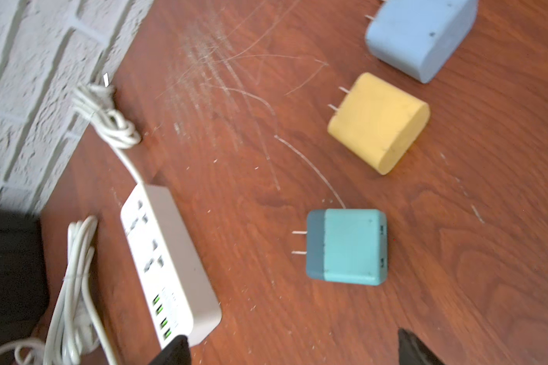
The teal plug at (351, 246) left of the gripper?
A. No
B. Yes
A
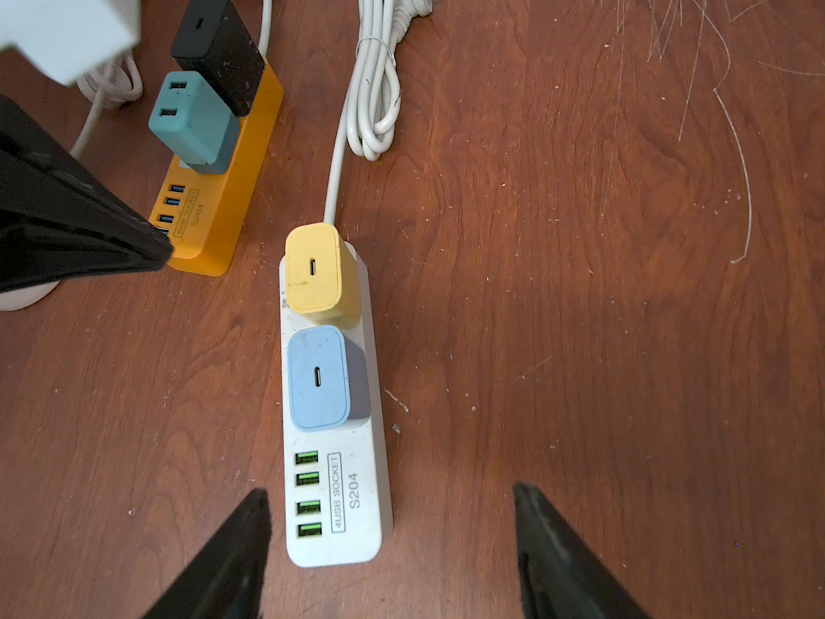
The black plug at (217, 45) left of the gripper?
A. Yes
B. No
A
